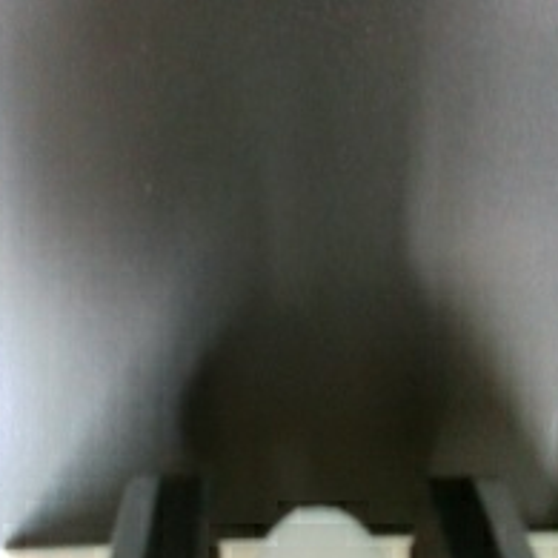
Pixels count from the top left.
So how far away from us is the surface at column 367, row 261 in this picture? Answer in metres. Approx. 0.08 m
So how far away from us is the surface at column 453, row 413 in this picture? Answer in metres. Approx. 0.09 m
So how far away from us is the surface at column 356, row 104 in this picture? Answer in metres. Approx. 0.07 m
So how far away from us is the surface at column 118, row 270 in this picture? Answer in metres. Approx. 0.08 m
So how far away from us is the surface at column 416, row 281 in this picture? Answer in metres. Approx. 0.08 m
So how far away from us is the surface at column 224, row 462 in this picture? Answer in metres. Approx. 0.09 m
Say the depth of the surface at column 536, row 330. Answer in metres. Approx. 0.08 m
what is distance between the surface at column 453, row 413 and the surface at column 224, row 462
Answer in metres. Approx. 0.04 m
